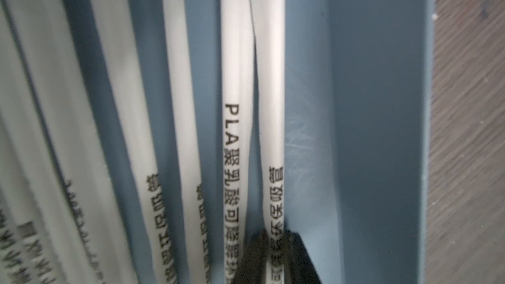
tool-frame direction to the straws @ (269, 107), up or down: Up.
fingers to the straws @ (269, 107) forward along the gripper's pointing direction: 0.01 m.
